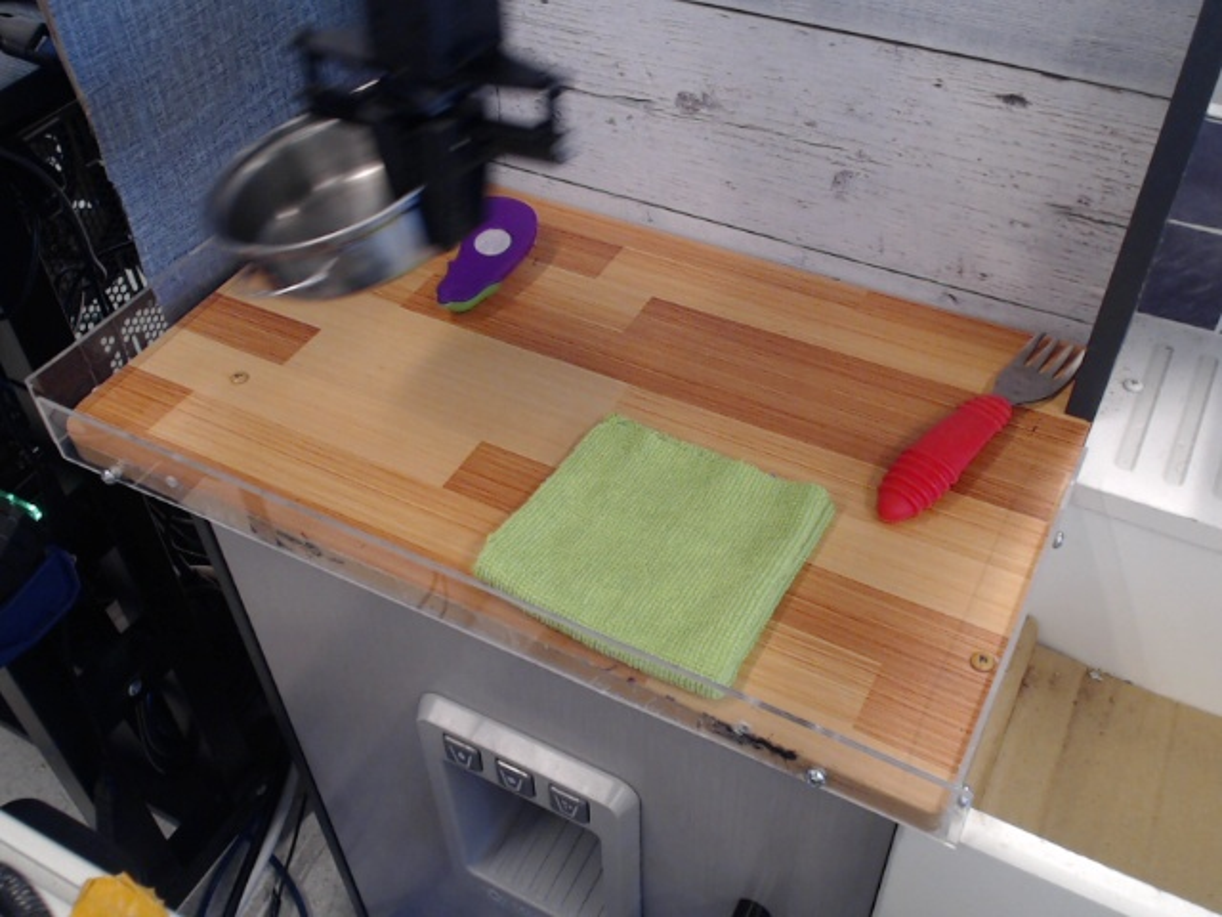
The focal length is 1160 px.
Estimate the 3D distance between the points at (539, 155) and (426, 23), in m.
0.053
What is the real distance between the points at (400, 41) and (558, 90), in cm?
5.4
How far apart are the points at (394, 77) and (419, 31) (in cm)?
1.8
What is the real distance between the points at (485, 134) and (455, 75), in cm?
2.2
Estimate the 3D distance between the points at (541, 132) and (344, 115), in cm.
7.7
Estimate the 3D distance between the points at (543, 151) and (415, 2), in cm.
6.0
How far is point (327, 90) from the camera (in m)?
0.412
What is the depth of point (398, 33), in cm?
37.1
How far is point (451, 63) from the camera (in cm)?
37.8
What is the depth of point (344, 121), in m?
0.409
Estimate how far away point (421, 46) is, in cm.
37.1
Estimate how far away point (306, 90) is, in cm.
41.2
